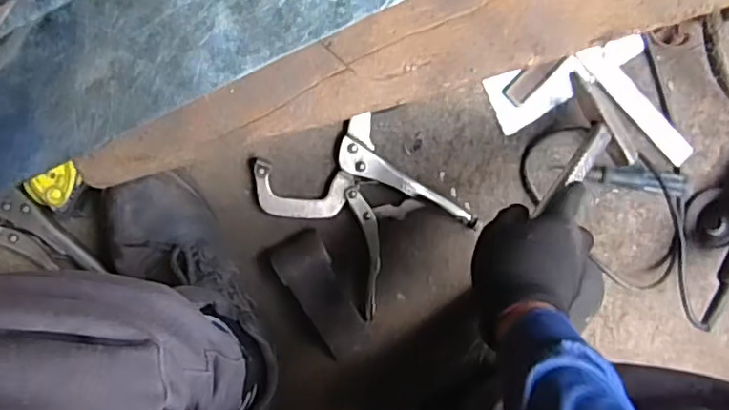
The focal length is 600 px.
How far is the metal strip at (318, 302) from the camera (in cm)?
66.6
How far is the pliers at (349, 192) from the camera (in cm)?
66.5
